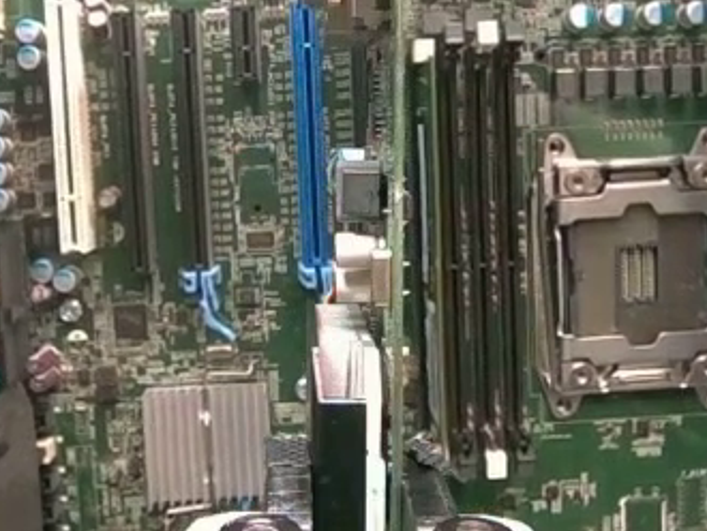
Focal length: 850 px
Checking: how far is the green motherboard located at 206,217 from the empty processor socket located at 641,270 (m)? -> 0.157
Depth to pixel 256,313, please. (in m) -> 0.302
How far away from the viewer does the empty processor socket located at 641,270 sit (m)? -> 0.309
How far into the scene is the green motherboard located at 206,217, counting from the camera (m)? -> 0.294
